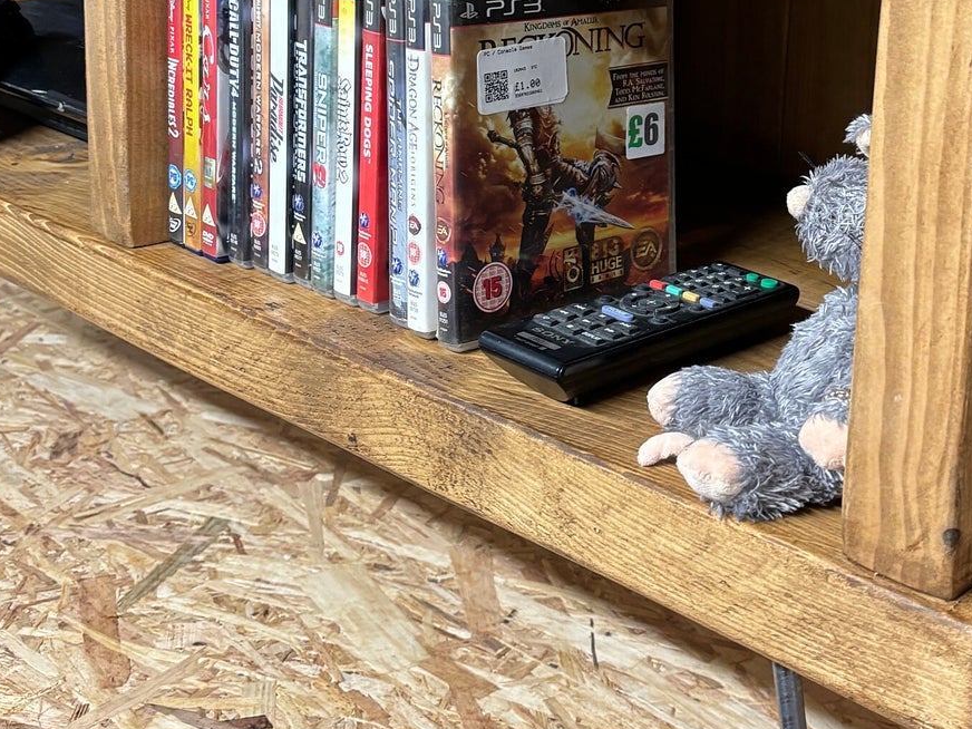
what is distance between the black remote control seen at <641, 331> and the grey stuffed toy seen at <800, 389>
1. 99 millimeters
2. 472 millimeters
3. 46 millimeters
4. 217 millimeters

1

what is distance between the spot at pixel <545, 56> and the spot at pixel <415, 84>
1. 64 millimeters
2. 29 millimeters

1

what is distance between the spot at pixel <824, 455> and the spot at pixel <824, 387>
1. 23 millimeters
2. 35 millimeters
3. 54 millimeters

3

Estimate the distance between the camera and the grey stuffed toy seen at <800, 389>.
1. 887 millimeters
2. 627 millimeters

1

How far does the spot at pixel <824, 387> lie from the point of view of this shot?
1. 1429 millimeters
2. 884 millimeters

2

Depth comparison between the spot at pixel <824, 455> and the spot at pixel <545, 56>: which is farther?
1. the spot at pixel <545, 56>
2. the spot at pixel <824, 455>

1

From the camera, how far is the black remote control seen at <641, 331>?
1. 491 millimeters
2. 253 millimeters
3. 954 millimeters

3

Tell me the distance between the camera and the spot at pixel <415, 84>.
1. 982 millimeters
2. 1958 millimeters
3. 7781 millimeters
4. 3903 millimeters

1

